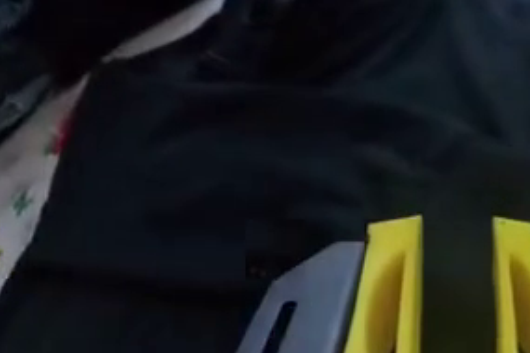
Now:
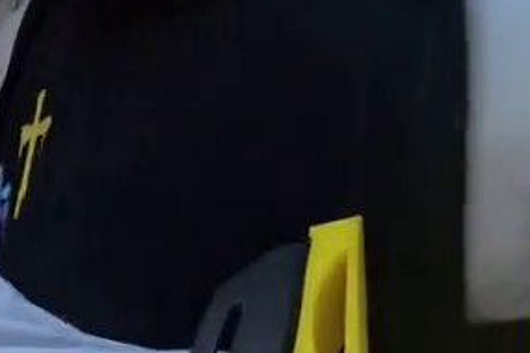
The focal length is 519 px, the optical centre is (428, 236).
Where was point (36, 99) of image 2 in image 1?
out of view
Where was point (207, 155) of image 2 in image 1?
out of view
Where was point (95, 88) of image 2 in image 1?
out of view
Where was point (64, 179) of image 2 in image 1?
out of view
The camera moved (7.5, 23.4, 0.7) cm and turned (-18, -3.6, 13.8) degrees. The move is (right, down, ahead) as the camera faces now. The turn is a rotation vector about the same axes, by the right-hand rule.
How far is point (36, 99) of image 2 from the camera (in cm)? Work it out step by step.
Same point in image 1: out of view, so can't triangulate
Estimated depth ≈ 42.3 cm
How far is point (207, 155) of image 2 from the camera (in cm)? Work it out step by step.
Same point in image 1: out of view, so can't triangulate
Estimated depth ≈ 28.5 cm
